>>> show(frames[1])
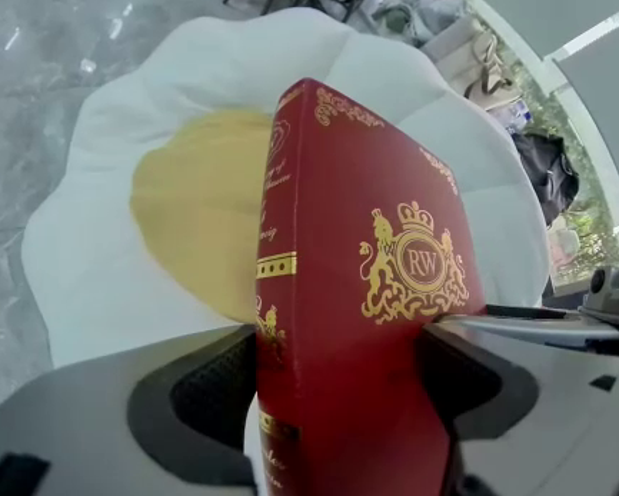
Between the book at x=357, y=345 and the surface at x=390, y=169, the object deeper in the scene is the surface at x=390, y=169.
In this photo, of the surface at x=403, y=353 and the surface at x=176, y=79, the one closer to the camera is the surface at x=403, y=353.
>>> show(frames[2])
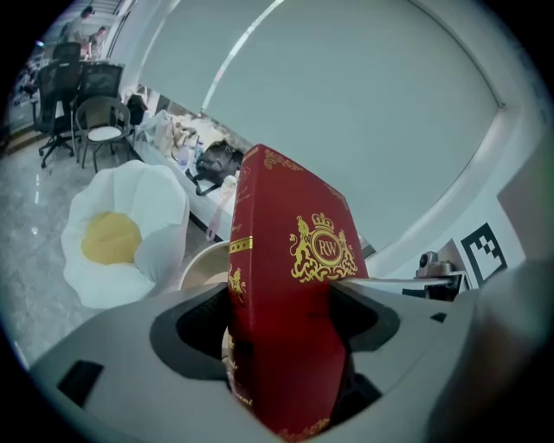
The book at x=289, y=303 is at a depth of 7.7 centimeters.
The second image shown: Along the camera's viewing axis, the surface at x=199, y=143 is 81.0 centimeters out.
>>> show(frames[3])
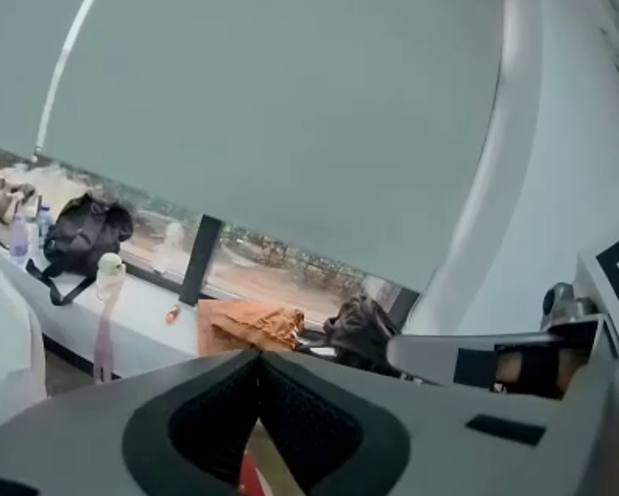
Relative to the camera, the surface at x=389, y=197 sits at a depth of 82.0 centimeters.
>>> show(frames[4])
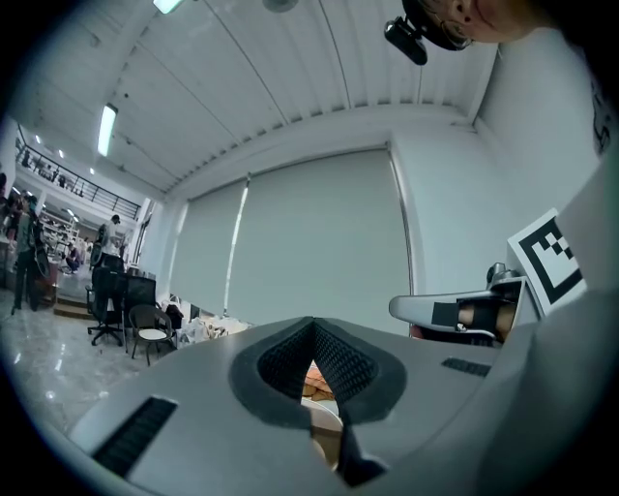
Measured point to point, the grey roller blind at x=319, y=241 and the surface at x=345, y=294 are 47.7 centimeters apart.
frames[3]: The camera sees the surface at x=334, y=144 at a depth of 73.6 centimeters.
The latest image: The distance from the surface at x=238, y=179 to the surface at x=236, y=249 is 108.5 centimeters.
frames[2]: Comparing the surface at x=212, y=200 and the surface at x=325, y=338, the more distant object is the surface at x=212, y=200.
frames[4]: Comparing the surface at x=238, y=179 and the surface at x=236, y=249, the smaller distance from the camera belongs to the surface at x=236, y=249.
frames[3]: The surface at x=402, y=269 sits 90.8 centimeters from the camera.
